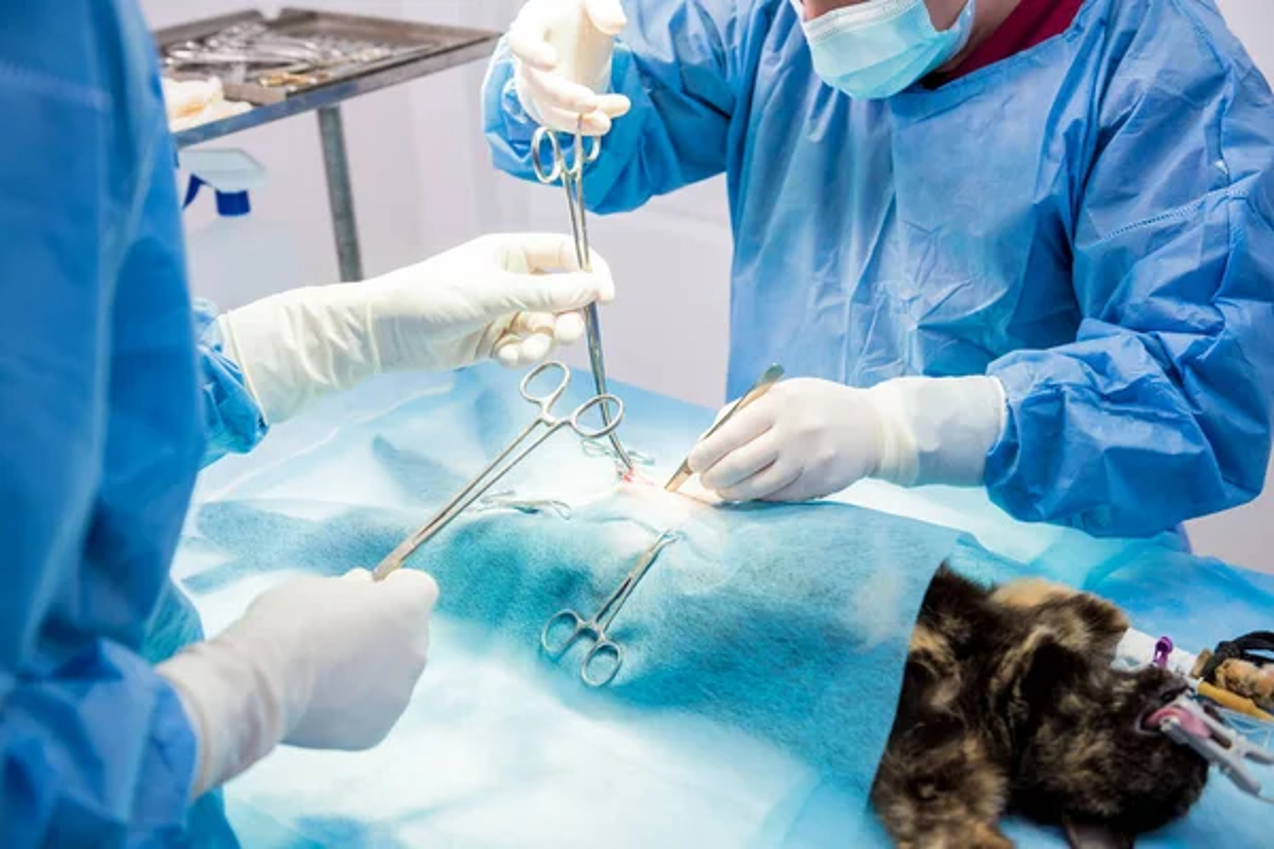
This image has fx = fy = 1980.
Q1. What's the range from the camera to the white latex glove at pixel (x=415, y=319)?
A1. 1133 mm.

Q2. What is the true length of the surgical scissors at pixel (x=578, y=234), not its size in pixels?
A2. 195 mm.

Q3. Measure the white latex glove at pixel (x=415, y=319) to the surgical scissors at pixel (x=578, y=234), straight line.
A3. 106 mm.

